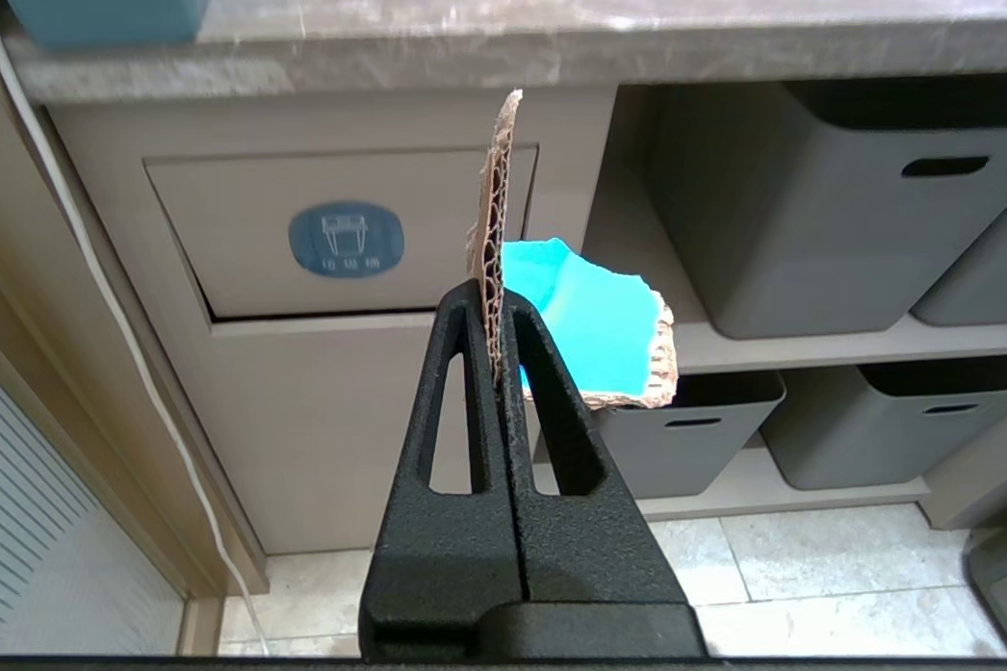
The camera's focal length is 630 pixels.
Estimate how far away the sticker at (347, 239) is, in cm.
54.7
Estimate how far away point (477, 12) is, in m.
0.390
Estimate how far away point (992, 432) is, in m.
0.951
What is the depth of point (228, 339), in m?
0.624
